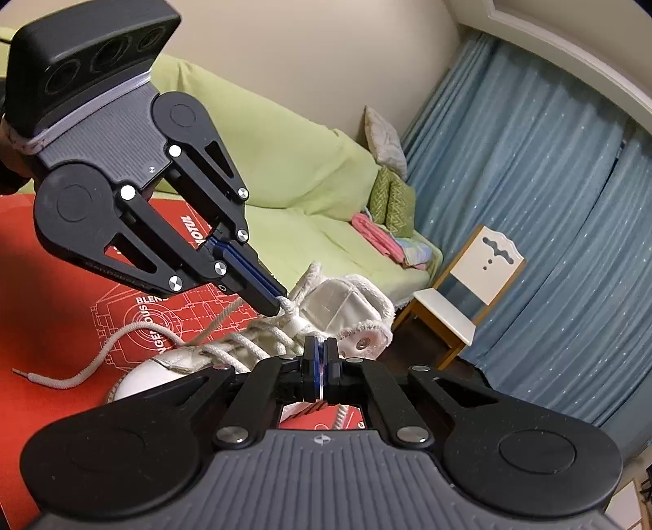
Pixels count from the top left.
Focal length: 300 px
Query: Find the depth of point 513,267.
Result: 159.6 cm
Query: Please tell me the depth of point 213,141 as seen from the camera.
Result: 16.3 cm
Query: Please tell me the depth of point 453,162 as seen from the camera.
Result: 214.5 cm
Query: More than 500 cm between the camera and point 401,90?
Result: No
